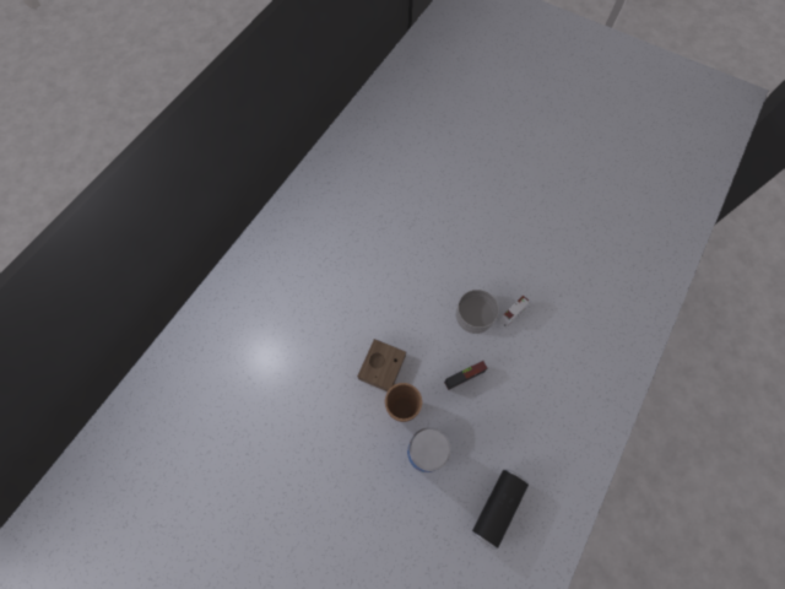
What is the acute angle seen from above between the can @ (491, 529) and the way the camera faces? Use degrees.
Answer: ~32 degrees
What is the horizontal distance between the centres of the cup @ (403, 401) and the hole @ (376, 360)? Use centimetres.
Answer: ~10.5 centimeters
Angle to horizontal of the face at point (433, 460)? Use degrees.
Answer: ~1 degree
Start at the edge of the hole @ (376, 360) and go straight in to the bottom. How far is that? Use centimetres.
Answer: ~1.2 centimeters
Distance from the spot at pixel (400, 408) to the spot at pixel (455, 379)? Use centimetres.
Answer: ~12.7 centimeters
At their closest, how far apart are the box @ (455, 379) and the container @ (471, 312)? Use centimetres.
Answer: ~6.7 centimeters
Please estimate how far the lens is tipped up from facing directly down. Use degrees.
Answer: ~22 degrees
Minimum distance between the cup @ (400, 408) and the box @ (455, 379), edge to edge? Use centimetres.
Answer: ~7.0 centimeters
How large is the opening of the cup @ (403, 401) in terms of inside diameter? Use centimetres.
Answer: ~6.3 centimeters
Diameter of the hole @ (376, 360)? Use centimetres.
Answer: ~3.3 centimeters
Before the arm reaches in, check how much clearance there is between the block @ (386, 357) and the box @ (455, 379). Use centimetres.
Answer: ~9.4 centimeters
